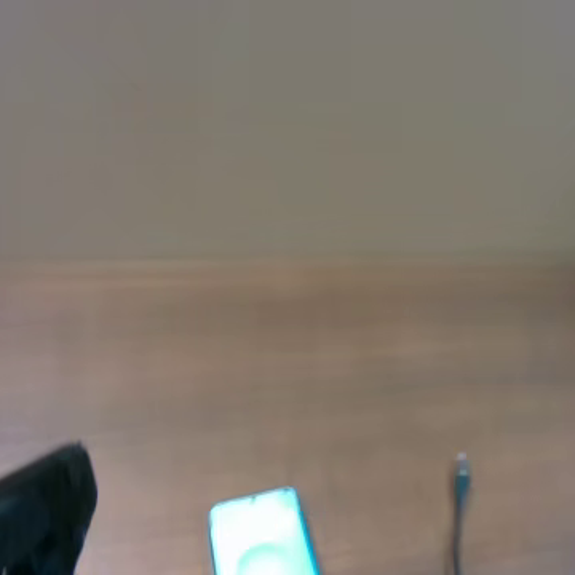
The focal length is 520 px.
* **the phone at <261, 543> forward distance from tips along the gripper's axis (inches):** 7
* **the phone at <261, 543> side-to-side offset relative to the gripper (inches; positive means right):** -3
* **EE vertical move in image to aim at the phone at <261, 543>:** down
